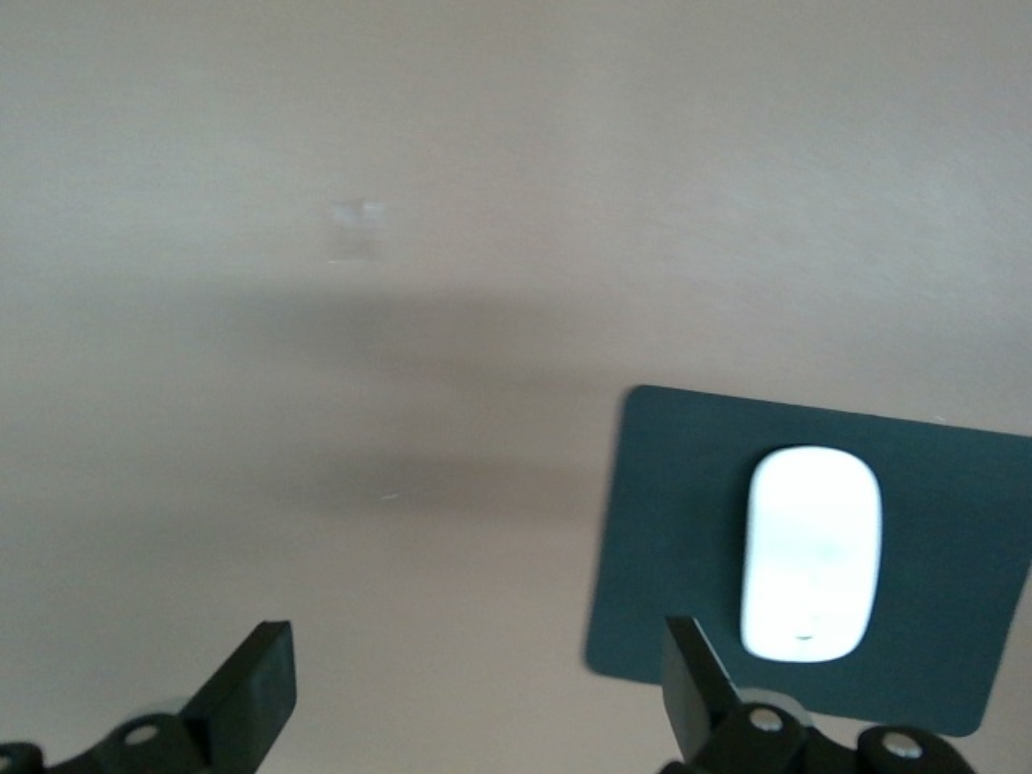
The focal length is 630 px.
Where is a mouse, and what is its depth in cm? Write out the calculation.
Pixel: (811, 553)
Endpoints: (804, 661), (820, 447)
Size in the image = sqrt((820 - 804)^2 + (661 - 447)^2) = 215 px
Real size ≈ 10.9 cm
Depth = focal length * real size / size in the image = 630 * 10.9 / 215 = 31.9 cm
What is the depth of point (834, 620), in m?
0.298
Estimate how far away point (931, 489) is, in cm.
30.2
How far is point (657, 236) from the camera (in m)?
0.292
